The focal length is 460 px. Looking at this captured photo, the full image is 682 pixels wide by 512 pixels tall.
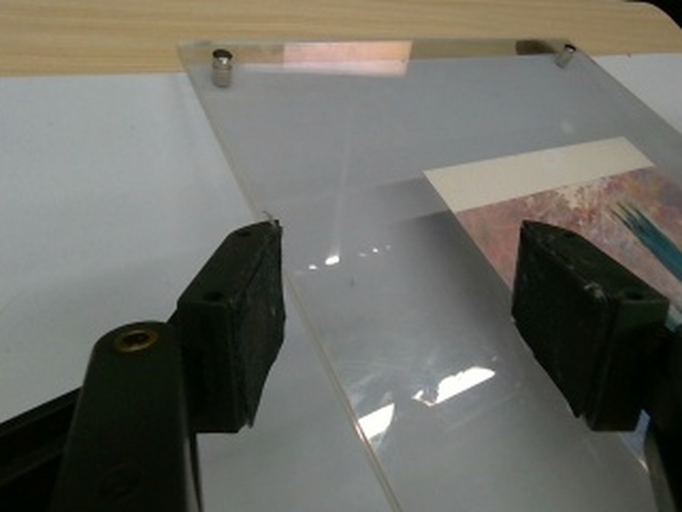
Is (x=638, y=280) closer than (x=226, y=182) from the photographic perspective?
Yes

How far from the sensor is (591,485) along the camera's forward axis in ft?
0.532

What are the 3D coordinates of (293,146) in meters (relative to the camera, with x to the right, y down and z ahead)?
(-0.020, -0.046, 0.197)

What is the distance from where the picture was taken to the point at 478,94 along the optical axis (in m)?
0.251

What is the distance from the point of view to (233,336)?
74 mm

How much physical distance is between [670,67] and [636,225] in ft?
0.813

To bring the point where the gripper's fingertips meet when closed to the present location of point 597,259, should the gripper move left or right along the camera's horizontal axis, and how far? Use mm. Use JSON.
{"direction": "right", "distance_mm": 37}

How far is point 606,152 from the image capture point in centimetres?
22.3

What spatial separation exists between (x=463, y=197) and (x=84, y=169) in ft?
0.449

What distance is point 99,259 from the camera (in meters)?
0.152

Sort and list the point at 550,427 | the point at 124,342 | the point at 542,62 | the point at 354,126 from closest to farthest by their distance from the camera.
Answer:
the point at 124,342, the point at 550,427, the point at 354,126, the point at 542,62

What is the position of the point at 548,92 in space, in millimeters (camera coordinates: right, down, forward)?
(125, -98, 271)

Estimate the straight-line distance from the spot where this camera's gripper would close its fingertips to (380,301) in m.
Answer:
0.070

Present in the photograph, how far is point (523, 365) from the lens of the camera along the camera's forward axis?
17.9 cm

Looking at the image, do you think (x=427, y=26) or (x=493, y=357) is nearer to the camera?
(x=493, y=357)

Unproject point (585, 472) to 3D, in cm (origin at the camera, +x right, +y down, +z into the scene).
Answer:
(9.0, 8.0, 16.4)

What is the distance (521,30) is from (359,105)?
197mm

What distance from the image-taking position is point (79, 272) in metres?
0.148

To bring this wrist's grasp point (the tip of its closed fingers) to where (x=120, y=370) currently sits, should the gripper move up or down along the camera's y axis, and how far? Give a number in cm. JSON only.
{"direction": "down", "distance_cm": 2.0}

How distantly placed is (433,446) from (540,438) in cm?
4.4

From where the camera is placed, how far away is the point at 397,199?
0.657ft

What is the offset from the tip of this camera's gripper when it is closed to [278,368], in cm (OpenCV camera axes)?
(-3.1, 4.1, 4.4)

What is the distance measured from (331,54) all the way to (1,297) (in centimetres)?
17.6

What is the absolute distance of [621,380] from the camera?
7.4 centimetres

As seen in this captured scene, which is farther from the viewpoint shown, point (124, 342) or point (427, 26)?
point (427, 26)

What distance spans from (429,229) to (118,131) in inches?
5.01

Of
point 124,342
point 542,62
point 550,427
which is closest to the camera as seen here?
point 124,342
